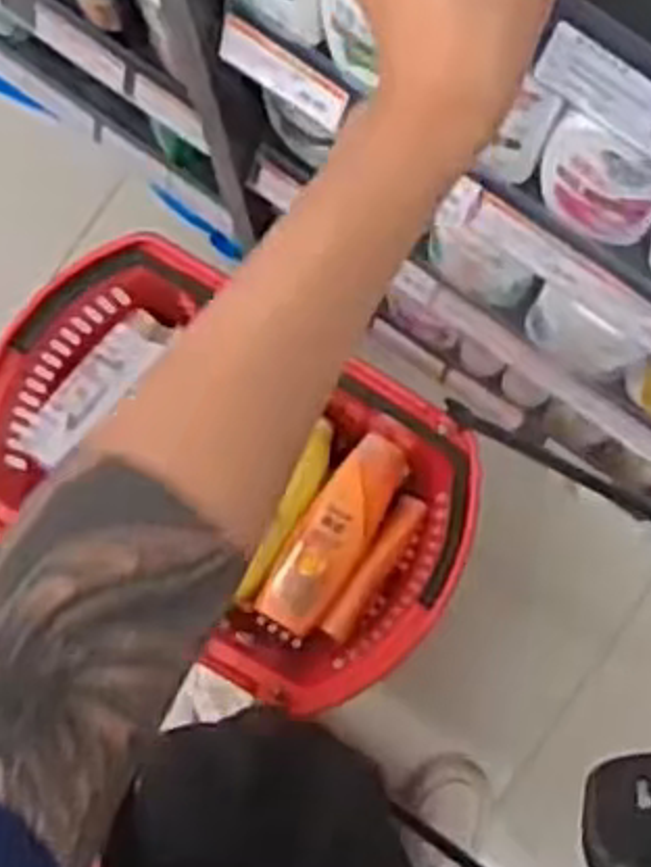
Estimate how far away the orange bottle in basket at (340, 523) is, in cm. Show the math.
Opposite edges: (393, 439), (278, 631)
Real size ≈ 22.8 cm
Apparent size = √((393 − 278)² + (631 − 439)²) = 224 px
Focal length ≈ 1330 px
Distance from the camera = focal length × real size ÷ apparent size = 1330 × 22.8 ÷ 224 = 135.4 cm
